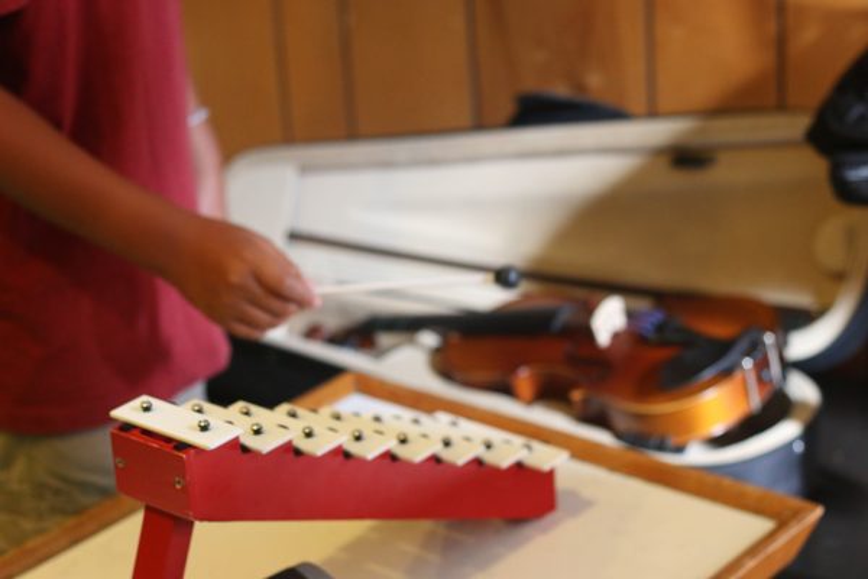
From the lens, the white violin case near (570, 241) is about 1.98m away.
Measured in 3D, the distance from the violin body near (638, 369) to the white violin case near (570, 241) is 0.31m.
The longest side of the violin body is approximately 0.31m.
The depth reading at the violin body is 1.70m.
